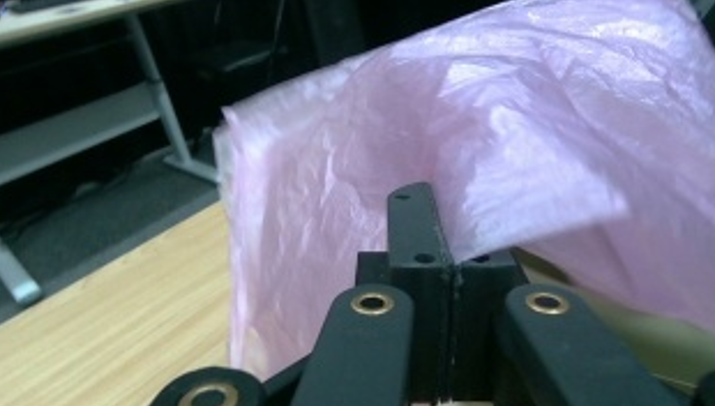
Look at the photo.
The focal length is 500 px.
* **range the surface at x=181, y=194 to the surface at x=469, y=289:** 2.1 m
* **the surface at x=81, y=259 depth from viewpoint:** 1.7 m
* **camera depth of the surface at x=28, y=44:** 1.8 m
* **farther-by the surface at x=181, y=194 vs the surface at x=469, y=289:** 1.9 m
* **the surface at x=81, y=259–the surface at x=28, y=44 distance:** 0.8 m
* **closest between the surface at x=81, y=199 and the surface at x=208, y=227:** the surface at x=208, y=227
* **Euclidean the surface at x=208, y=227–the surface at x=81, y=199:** 1.8 m
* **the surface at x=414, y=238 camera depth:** 0.1 m
